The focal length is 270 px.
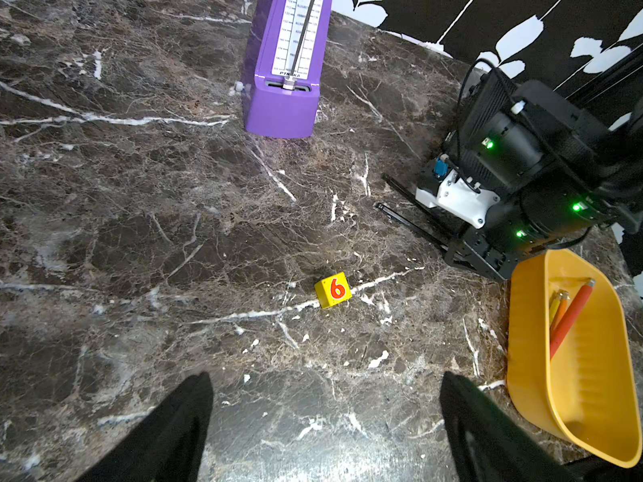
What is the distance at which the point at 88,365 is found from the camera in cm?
23.3

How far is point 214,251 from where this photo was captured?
0.290 m

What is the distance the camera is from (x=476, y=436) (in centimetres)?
7.9

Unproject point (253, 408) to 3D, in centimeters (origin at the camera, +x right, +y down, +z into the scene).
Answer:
(-6.3, 14.6, 25.9)

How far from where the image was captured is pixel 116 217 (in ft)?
0.892

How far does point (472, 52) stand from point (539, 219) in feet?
1.684

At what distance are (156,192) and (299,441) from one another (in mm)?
275

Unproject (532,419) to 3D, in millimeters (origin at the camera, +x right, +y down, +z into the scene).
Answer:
(266, 210, 334)

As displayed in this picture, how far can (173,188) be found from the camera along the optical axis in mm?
297

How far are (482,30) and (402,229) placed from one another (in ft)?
1.532

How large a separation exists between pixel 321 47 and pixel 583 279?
20.10 inches

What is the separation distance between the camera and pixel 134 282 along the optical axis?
0.853 feet

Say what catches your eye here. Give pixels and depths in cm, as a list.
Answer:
- yellow storage box (593, 387): 38.7 cm
- purple metronome (284, 71): 29.7 cm

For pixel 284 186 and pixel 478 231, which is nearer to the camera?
pixel 478 231

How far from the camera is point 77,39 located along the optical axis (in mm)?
313

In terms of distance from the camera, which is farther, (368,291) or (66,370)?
(368,291)

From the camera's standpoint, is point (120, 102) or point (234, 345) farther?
point (120, 102)

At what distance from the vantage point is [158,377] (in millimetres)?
244
